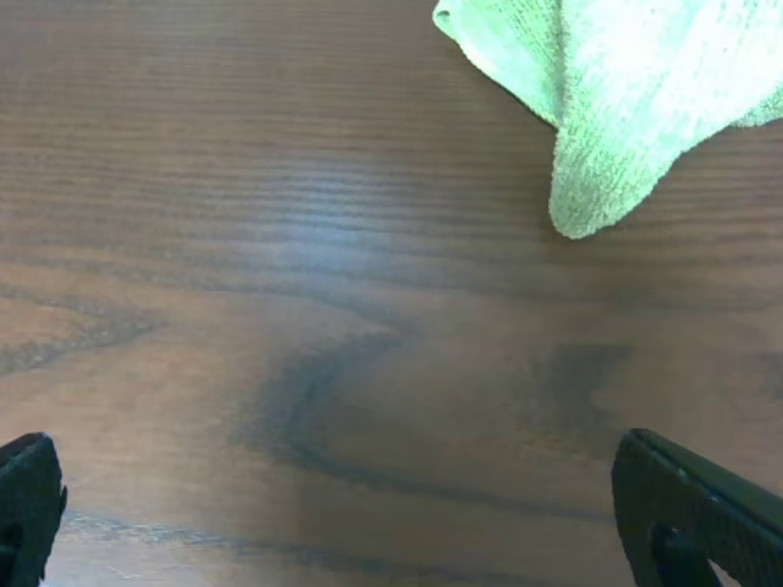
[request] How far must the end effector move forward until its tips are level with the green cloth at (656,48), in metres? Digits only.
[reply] 0.127
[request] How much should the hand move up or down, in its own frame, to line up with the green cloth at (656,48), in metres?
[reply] 0.059 up
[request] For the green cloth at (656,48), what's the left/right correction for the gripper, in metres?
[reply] 0.106 to the right
